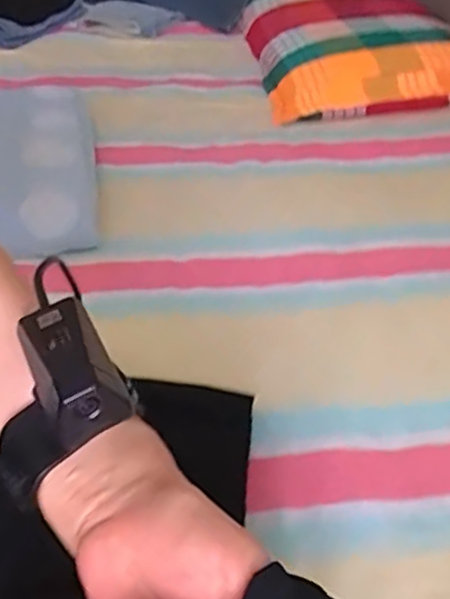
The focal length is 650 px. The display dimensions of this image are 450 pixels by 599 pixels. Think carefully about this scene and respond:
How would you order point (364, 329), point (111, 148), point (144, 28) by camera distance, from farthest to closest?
point (144, 28) > point (111, 148) > point (364, 329)

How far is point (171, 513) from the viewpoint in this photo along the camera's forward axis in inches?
10.23

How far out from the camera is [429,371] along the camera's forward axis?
0.70 m

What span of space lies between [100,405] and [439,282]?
0.61 m

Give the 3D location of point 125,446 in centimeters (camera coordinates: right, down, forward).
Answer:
(-4.4, 6.5, 29.5)

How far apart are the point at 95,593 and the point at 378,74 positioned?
1.01 m

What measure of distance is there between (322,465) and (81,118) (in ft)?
2.16

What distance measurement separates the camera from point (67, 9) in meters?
1.44

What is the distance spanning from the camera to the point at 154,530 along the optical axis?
10.14 inches

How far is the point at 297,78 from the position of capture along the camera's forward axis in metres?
1.13

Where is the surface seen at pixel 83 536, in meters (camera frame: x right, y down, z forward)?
(-0.059, 0.098, 0.278)

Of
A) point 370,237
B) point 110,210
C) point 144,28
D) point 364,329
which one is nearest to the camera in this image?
point 364,329

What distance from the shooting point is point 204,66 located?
1.32 metres

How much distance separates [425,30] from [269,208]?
492mm

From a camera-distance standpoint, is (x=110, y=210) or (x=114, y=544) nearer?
(x=114, y=544)

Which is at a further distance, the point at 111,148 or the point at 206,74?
the point at 206,74

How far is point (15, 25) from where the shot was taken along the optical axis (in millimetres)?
1291

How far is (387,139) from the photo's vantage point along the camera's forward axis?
1.06 meters

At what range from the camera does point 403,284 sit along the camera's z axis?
0.78 metres

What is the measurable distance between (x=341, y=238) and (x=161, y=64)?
70.5 centimetres

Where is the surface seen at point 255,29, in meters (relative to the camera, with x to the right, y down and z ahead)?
(0.066, -0.579, 1.356)

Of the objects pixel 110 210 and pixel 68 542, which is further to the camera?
pixel 110 210

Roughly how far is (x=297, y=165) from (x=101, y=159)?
0.30 meters
